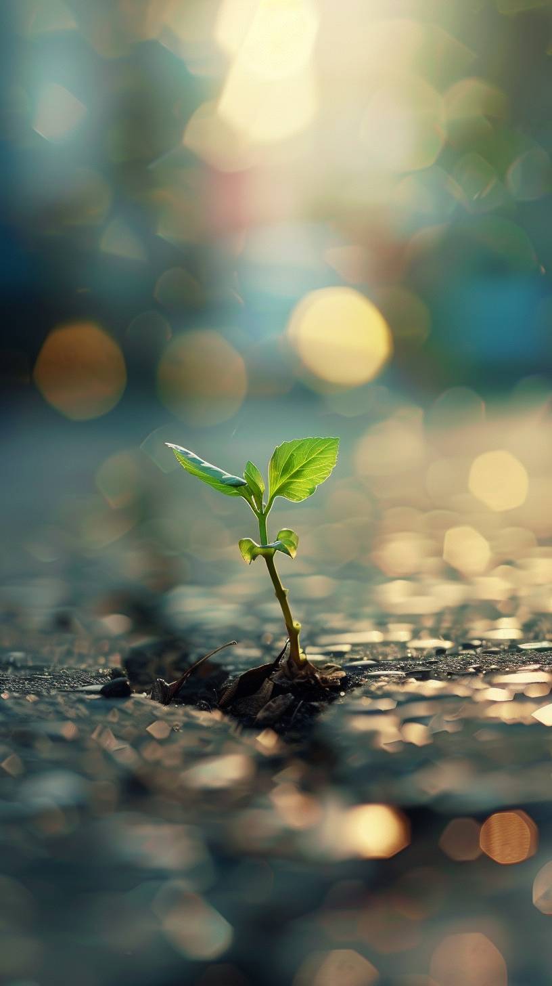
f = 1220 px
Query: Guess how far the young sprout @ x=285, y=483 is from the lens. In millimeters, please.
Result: 380 millimetres.
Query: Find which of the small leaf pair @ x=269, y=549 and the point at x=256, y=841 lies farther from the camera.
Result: The small leaf pair @ x=269, y=549.
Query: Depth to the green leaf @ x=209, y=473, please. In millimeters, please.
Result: 362 millimetres.
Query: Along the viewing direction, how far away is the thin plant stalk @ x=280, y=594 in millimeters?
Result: 372 millimetres.
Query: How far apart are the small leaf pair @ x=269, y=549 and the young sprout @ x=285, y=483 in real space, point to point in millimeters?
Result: 29 millimetres.
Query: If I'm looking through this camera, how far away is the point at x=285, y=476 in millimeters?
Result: 380 millimetres.
